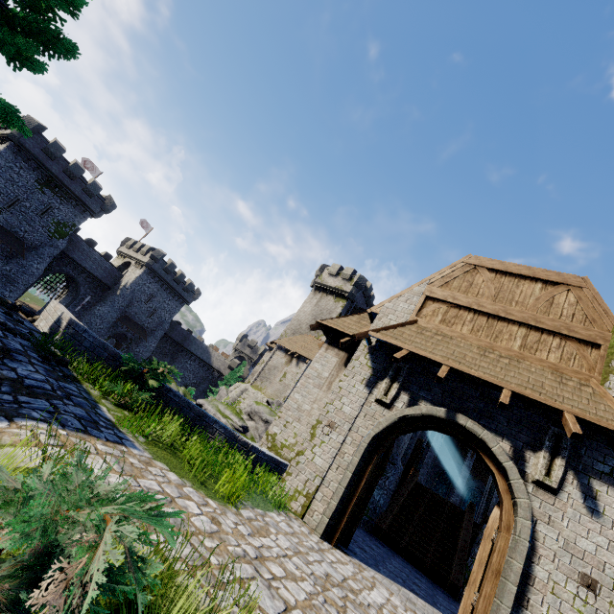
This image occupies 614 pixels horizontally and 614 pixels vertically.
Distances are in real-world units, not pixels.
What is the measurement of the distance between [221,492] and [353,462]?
3338 mm

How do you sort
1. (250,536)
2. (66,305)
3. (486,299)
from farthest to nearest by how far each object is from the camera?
(66,305) → (486,299) → (250,536)

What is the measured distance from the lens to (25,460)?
285 cm

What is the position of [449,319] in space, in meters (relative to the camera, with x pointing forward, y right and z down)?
(9.06, 4.21, 0.38)

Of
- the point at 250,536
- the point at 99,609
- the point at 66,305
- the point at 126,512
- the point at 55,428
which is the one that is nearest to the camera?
the point at 99,609

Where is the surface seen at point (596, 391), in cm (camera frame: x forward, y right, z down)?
(675, 636, 187)

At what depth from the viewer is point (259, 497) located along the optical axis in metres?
6.74

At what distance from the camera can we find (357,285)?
135 feet

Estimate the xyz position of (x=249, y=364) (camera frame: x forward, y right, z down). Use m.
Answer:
(62.31, -11.59, 11.59)

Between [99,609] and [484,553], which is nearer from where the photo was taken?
[99,609]

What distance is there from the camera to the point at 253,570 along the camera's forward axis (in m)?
3.51

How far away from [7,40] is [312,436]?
40.6 ft

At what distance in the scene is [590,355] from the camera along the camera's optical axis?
741 centimetres

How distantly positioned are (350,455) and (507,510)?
133 inches

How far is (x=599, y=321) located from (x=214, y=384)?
184 feet

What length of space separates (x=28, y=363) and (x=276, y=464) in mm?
7088

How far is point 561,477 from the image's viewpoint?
6207 millimetres

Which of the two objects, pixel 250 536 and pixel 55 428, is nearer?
pixel 55 428

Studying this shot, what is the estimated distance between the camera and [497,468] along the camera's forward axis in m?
6.73

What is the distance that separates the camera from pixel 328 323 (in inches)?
526

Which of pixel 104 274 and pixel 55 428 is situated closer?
pixel 55 428

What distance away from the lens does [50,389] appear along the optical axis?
15.5 ft

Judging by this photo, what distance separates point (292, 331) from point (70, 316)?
3229 centimetres
